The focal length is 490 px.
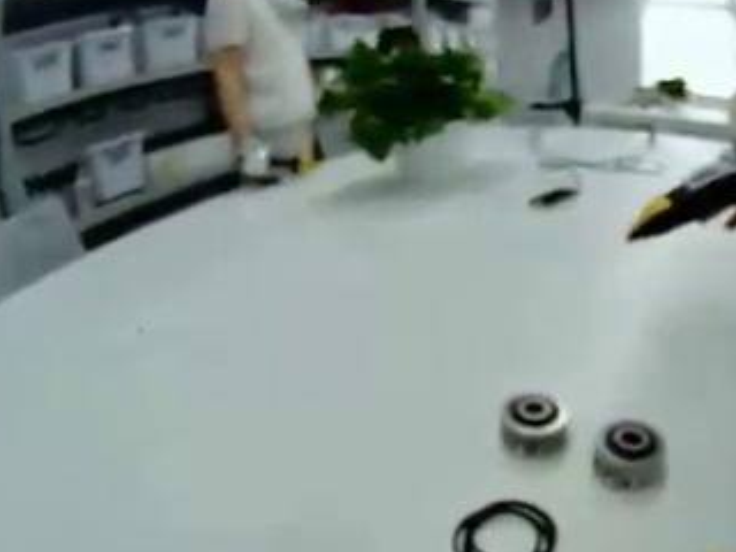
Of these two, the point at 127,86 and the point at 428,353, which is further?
the point at 127,86

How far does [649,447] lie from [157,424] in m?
0.350

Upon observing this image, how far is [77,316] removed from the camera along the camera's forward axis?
63.3 centimetres

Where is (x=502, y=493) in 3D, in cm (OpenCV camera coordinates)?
(7.1, 11.7, 23.8)

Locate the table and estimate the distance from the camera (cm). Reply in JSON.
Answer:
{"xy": [288, 313], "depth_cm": 49.9}

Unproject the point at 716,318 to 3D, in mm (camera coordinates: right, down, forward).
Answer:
(312, 30, 360)

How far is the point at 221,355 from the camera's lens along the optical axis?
1.443 ft

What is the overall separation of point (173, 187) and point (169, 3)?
3.664ft

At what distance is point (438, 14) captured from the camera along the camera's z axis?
12.623 ft

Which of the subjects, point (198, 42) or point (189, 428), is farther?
point (198, 42)

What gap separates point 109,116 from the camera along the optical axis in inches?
91.92

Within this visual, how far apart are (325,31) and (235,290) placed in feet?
8.299

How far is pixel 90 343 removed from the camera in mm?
525

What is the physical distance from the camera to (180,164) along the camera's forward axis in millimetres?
2470

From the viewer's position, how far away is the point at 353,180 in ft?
3.727

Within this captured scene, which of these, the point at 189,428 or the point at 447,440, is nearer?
the point at 447,440

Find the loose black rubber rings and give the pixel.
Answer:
[504,539]

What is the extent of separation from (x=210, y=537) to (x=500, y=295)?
33.8cm

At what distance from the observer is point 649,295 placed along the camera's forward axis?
41.8 centimetres
